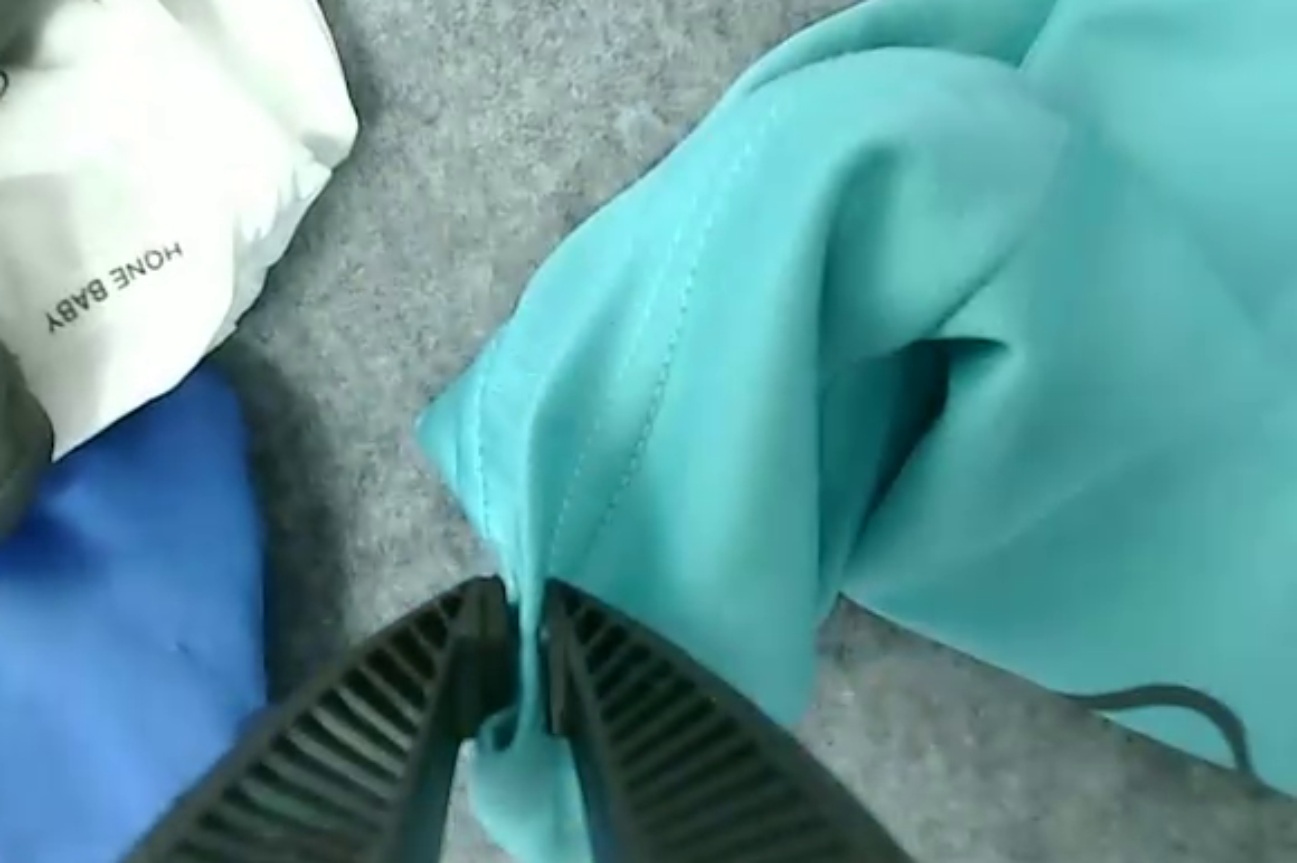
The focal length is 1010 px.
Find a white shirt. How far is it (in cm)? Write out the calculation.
Position in the image: (157, 150)
Opposite edges: (1, 70), (270, 267)
Apparent span = sqrt((270 - 1)**2 + (267 - 70)**2) = 333 px
Physical span ~ 5.6 cm
Depth = focal length * physical span / apparent span = 1010 * 5.6 / 333 = 17.0 cm
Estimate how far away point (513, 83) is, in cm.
19.1
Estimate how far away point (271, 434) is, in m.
0.20
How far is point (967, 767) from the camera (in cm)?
17.2
